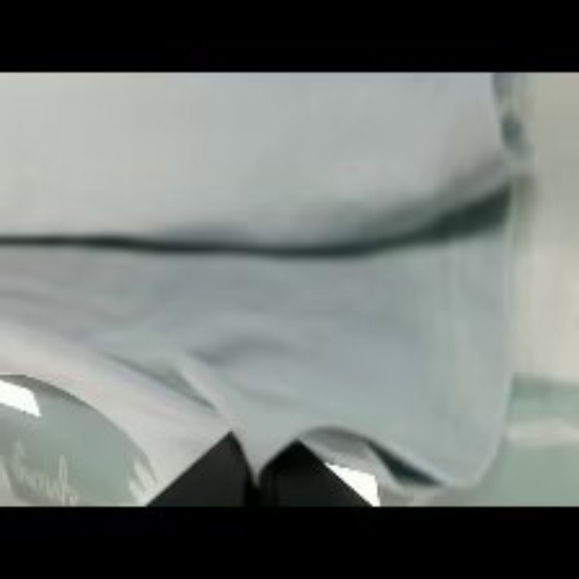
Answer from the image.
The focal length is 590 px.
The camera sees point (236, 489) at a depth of 14.5 centimetres.
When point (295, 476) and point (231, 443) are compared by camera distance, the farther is point (231, 443).
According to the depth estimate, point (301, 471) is 15.1 centimetres from the camera.
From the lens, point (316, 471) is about 15.1 centimetres away.
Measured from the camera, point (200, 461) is 15.8 centimetres away.
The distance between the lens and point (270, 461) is 16.6 centimetres.
